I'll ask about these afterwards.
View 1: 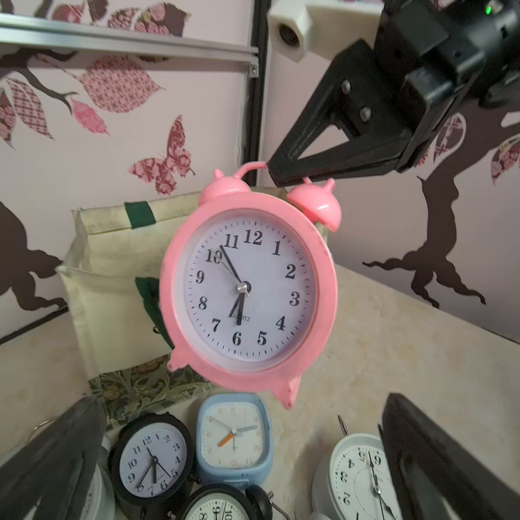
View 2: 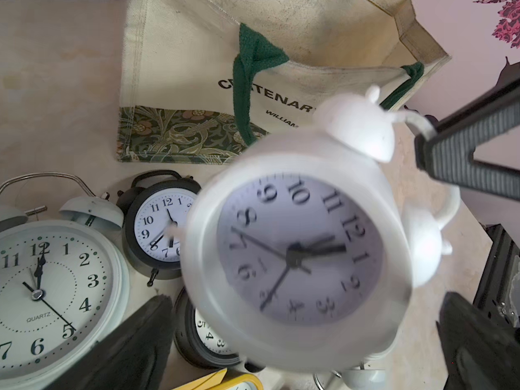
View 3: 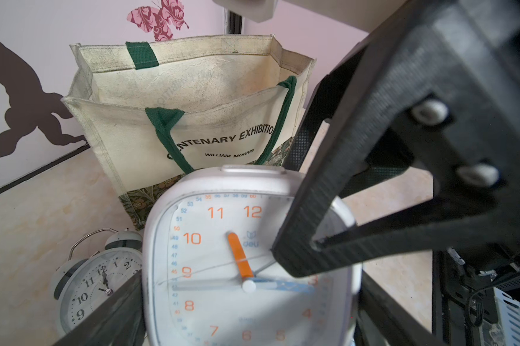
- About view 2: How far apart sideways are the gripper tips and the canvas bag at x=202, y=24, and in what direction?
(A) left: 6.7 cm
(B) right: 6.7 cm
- A
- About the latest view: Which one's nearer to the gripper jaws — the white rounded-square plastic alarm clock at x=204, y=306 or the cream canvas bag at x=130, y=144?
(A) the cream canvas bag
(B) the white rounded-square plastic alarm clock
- B
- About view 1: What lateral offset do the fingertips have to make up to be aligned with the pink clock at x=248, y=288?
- right: 0.6 cm
